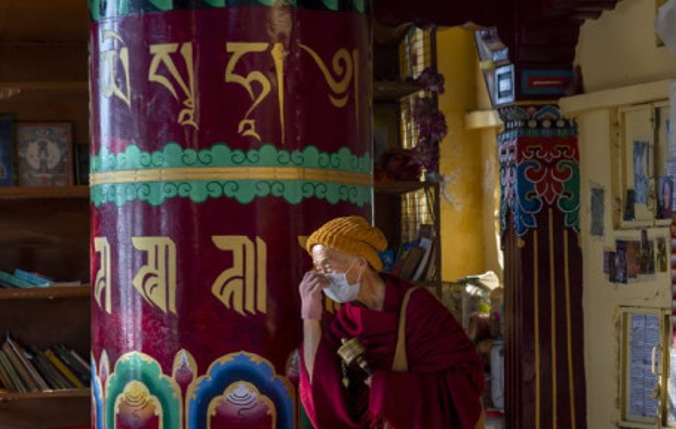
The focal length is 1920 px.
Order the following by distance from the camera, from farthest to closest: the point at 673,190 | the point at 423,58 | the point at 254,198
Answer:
1. the point at 423,58
2. the point at 673,190
3. the point at 254,198

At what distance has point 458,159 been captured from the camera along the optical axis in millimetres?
10754

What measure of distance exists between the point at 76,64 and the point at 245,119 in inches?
142

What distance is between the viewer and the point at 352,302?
5933 millimetres

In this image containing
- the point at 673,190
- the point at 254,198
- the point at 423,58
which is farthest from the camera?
the point at 423,58

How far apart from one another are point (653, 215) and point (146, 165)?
3.29 m

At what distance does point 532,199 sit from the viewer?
904 cm

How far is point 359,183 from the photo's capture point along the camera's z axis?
6.10m

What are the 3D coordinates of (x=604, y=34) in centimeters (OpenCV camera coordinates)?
(123, -83, 889)

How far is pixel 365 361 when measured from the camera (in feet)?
19.2

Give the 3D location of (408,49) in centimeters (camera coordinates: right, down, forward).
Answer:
(36, -85, 986)

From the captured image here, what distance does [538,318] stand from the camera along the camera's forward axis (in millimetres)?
9062

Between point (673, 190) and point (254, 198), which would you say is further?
point (673, 190)

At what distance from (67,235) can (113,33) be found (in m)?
3.46

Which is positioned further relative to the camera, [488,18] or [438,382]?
[488,18]

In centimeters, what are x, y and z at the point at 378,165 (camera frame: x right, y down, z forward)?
(20, -24, 946)

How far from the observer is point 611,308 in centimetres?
889

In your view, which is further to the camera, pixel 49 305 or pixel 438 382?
pixel 49 305

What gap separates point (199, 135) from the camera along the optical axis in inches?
229

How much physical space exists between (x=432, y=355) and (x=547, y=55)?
3420mm

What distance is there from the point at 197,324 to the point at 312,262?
1.35 feet

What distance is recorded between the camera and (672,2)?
795cm

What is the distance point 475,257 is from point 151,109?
5115 millimetres
